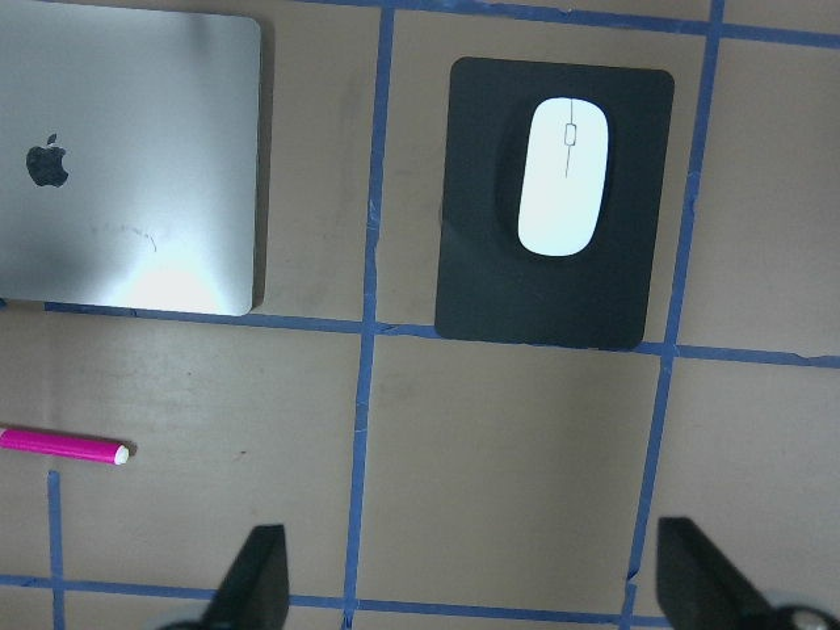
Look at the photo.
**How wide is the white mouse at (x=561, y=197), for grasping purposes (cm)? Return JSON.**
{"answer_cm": 5.9}

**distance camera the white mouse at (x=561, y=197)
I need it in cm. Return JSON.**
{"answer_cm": 44.1}

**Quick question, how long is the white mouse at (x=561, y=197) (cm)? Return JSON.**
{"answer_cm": 11.2}

